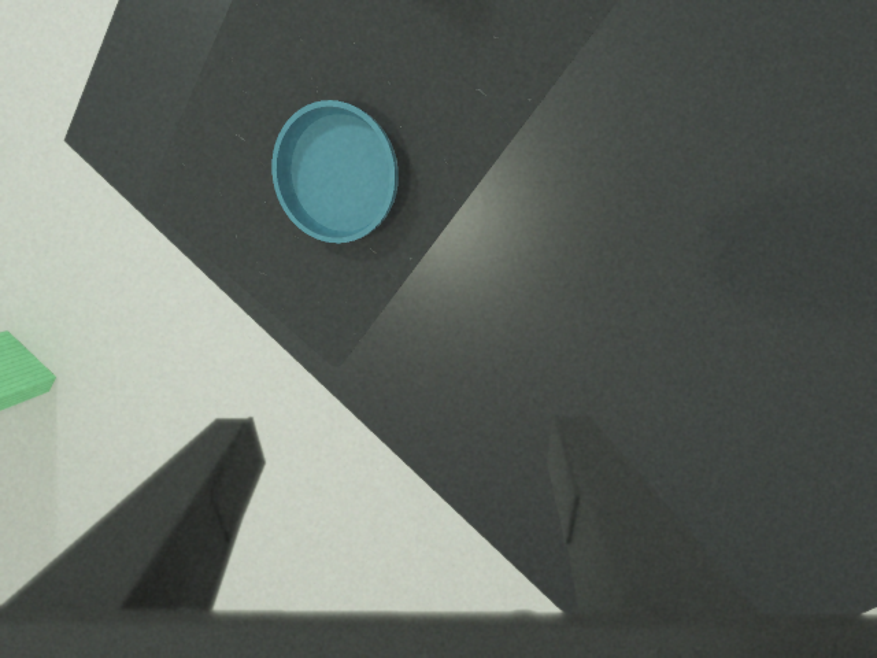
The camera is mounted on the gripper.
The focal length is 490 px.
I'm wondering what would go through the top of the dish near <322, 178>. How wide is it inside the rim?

About 0.108 m.

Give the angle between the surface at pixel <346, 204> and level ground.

About 0 deg.

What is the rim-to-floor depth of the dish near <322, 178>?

About 0.017 m.

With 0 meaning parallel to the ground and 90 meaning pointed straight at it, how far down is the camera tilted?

About 67 deg.

